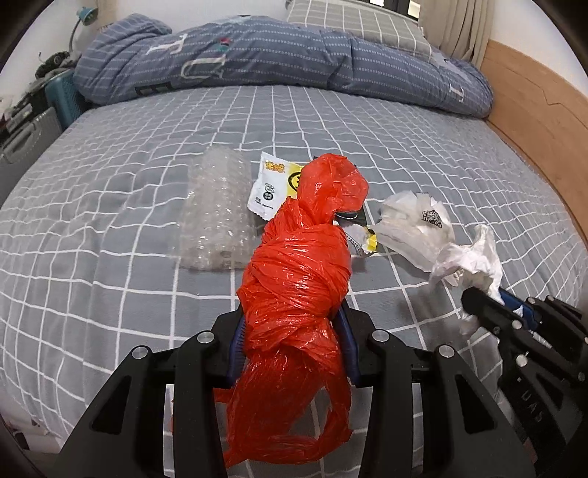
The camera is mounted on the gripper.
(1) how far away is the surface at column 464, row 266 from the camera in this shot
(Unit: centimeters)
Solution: 10.4
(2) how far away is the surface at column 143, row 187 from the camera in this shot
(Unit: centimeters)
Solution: 23.9
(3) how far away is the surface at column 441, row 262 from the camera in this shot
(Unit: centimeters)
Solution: 12.0
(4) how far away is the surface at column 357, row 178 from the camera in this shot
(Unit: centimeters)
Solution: 14.0
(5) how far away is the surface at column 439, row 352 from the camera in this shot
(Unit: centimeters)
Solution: 6.2
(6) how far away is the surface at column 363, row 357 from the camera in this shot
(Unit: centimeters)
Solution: 6.9
